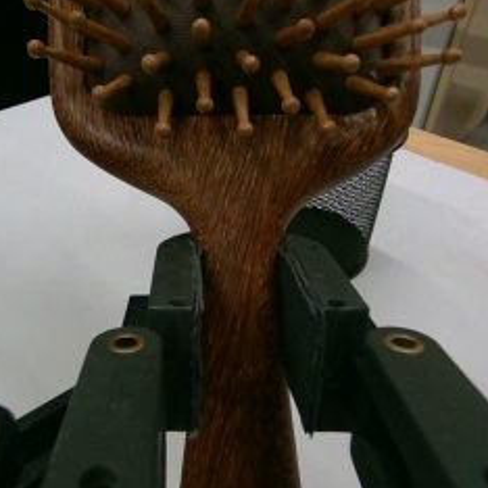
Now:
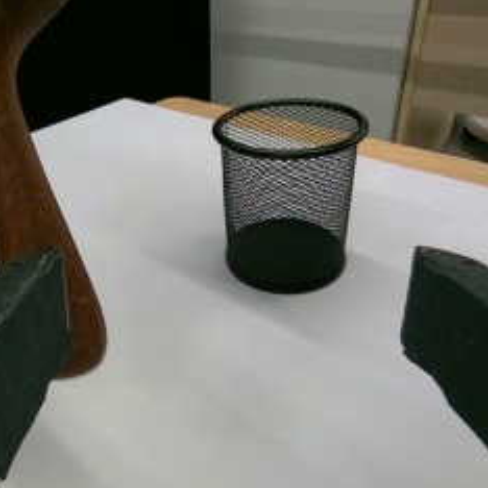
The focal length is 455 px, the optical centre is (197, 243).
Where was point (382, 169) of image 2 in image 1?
[415, 163]
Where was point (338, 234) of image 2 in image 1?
[364, 230]
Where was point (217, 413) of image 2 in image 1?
hidden
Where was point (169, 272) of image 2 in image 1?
hidden
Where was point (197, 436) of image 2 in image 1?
hidden
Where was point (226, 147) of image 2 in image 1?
hidden
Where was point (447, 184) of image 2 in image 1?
[478, 185]
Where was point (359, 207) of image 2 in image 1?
[388, 202]
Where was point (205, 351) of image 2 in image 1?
hidden
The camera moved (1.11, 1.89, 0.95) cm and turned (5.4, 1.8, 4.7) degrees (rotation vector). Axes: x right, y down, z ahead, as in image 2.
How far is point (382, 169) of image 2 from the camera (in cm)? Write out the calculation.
Match in image 1: (415, 163)
Lens distortion: small
Corrected for the turn = (415, 163) rotated by (-5.4, -1.8, -4.7) degrees = (390, 191)
Shift in y = 191 − 169 = 22 px
Pixels from centre = 191 − 243 = -52 px
Depth = (focal length × move down − pixels from centre × move ahead) ÷ shift = (455 × 1.89 − (-52) × 0.95) ÷ 22 = (859.95 − (-49.4)) ÷ 22 = 909.35 ÷ 22 = 41.3 cm
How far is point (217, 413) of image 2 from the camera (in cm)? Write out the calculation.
Match in image 1: hidden, so can't triangulate
Estimated depth ≈ 22.2 cm
